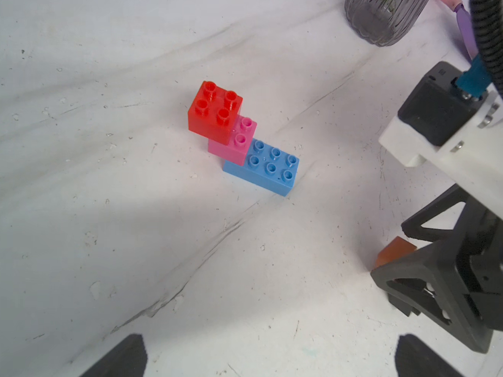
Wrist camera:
<question>To point directly at the pink square plastic brick seen at column 233, row 151, which way does the arm need to shift in the wrist camera view, upward or downward?</question>
<answer>up</answer>
<question>How far ahead along the tool axis is the longer blue brick seen at column 268, row 168 from the TCP?</question>
<answer>15.3 centimeters</answer>
<question>How far the fingers are from the red square plastic brick seen at column 215, row 105?</question>
<answer>15.6 centimeters</answer>
<question>My fingers vs the longer blue brick seen at column 268, row 168: how far apart, left to right?</question>
<answer>0.4 centimeters left</answer>
<question>quick check: the pink square plastic brick seen at column 233, row 151 left or right of the tool tip</question>
<answer>left</answer>
